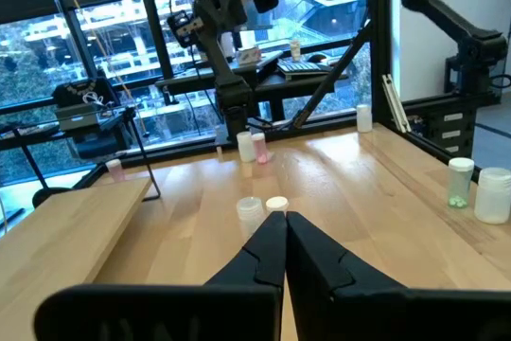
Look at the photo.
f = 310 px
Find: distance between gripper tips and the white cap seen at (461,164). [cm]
36.2 cm

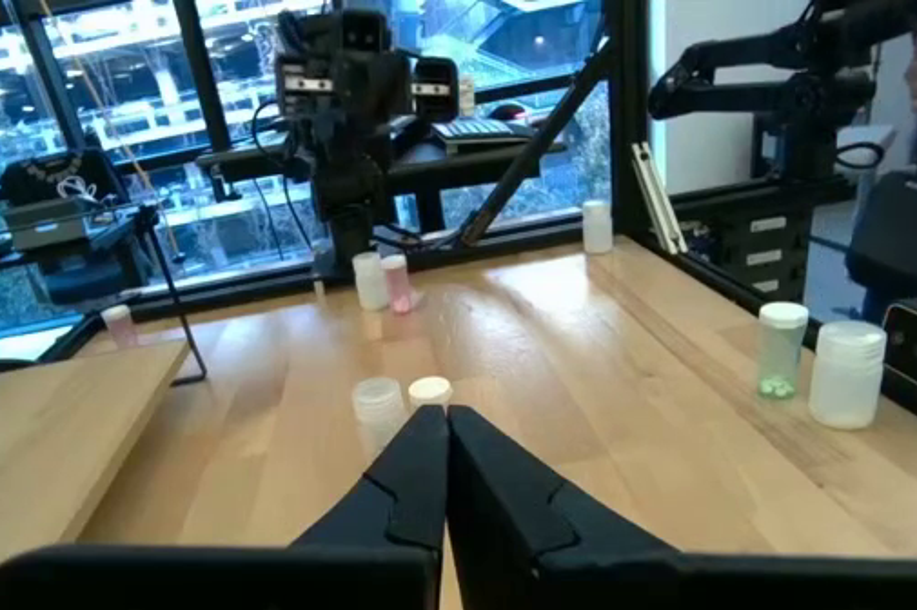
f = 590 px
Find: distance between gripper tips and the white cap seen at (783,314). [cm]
36.5 cm

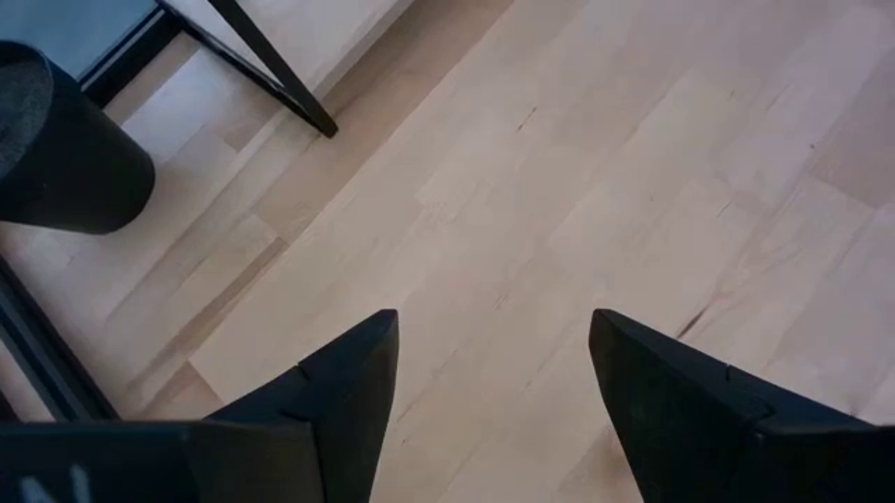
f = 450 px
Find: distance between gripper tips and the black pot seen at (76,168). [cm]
32.9 cm

